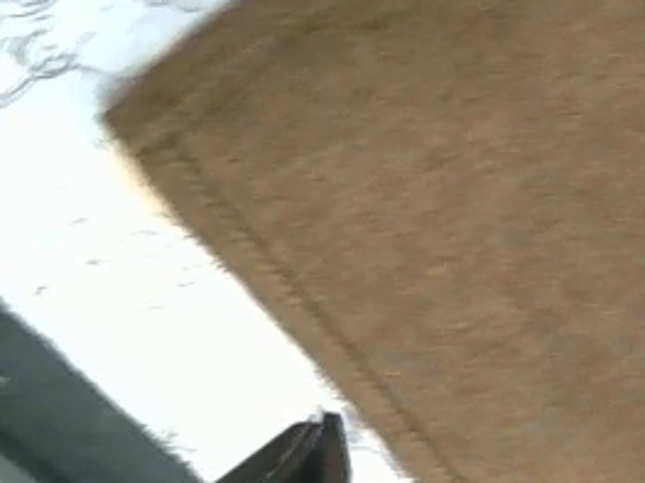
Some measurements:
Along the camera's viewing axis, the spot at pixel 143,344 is 24 cm out.
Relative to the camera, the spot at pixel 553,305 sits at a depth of 24 cm.
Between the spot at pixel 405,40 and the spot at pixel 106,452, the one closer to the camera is the spot at pixel 405,40.
